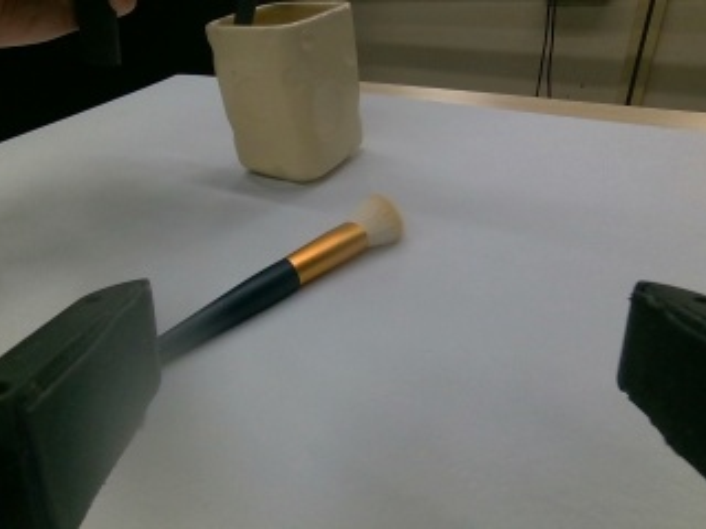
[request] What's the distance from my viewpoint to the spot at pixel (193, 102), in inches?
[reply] around 21.6 in
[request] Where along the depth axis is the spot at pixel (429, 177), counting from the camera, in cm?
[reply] around 33.9 cm
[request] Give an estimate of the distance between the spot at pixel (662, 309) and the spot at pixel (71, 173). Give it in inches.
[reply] around 18.1 in
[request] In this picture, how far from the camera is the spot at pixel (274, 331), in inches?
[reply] around 9.0 in
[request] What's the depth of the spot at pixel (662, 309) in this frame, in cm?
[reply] around 7.8 cm
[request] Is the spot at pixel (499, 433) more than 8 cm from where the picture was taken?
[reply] yes
